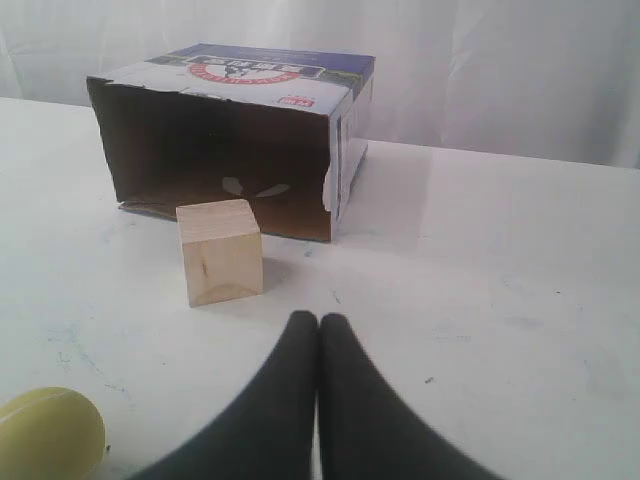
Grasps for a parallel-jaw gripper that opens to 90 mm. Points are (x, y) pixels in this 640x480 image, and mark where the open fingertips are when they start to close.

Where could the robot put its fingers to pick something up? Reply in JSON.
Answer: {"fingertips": [[168, 258], [267, 242]]}

